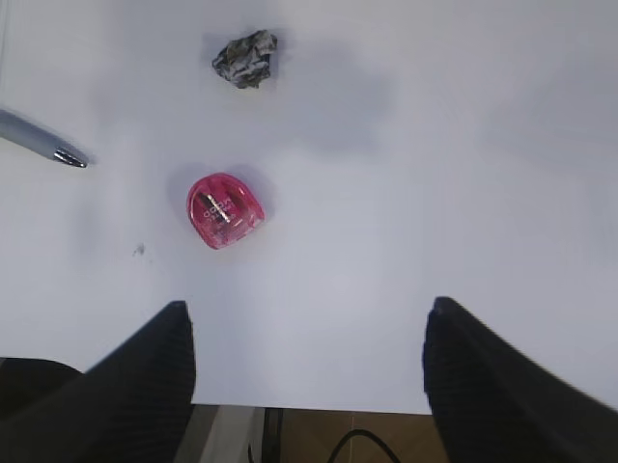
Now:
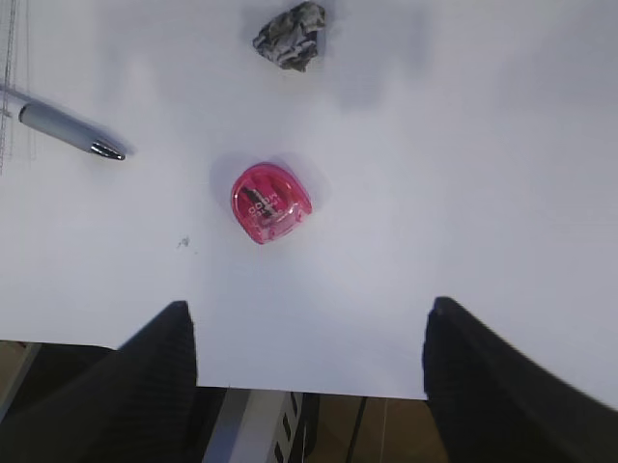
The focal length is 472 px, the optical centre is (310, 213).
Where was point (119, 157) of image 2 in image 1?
[81, 165]
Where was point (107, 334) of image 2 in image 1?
[55, 345]
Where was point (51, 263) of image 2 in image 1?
[3, 271]
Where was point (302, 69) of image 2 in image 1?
[256, 86]
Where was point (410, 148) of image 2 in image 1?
[353, 161]
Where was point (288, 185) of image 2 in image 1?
[241, 191]
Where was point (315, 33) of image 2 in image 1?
[268, 56]
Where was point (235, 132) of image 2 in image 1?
[193, 144]
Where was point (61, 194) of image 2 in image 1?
[19, 201]
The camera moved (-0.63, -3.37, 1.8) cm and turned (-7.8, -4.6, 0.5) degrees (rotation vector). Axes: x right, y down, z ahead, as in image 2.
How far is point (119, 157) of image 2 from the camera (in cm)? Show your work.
In image 1: (81, 165)
Lens distortion: small
With the camera's turn undone = (81, 165) rotated by (7.8, 4.6, -0.5) degrees = (121, 103)
Shift in y = 103 - 157 = -54 px
Pixels from centre = 103 - 213 = -110 px
Depth = (focal length * move down - pixels from centre * move ahead) / shift = (472 * (-3.37) - (-110) * 1.8) / (-54) = (-1590.64 - (-198)) / (-54) = -1392.64 / (-54) = 25.8 cm
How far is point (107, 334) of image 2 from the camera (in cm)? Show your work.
In image 1: (55, 345)
Lens distortion: small
With the camera's turn undone = (55, 345) rotated by (7.8, 4.6, -0.5) degrees = (109, 276)
Shift in y = 276 - 334 = -58 px
Pixels from centre = 276 - 213 = 63 px
Depth = (focal length * move down - pixels from centre * move ahead) / shift = (472 * (-3.37) - 63 * 1.8) / (-58) = (-1590.64 - 113.4) / (-58) = -1704.04 / (-58) = 29.4 cm
